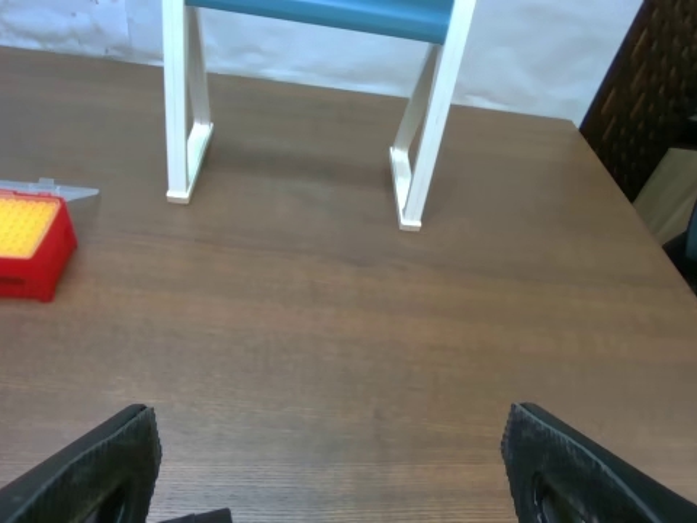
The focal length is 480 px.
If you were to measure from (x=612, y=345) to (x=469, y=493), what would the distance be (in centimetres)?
25.2

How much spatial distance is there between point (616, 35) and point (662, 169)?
15.22 inches

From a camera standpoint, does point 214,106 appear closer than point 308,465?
No

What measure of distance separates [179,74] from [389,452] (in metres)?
0.414

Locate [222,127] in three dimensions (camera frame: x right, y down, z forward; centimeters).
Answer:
(-18.2, -19.5, 68.3)

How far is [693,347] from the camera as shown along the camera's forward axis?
0.541 meters

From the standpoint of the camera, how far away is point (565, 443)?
8.0 cm

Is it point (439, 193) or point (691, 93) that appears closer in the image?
point (439, 193)

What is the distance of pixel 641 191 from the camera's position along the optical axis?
104.5 cm

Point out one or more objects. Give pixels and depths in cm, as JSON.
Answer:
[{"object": "dark woven screen", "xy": [646, 66], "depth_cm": 85.0}, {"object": "pale wall", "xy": [16, 28], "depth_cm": 72.1}]

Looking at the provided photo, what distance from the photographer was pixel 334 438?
1.303 ft

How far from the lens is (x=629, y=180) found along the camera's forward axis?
3.355 ft

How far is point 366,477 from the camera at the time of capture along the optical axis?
379 mm

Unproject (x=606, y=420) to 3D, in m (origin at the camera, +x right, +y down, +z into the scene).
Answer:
(0.243, 0.150, 0.455)

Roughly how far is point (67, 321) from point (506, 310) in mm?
444

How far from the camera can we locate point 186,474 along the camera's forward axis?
356mm

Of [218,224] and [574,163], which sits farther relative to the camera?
[574,163]

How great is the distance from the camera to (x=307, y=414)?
0.407 metres
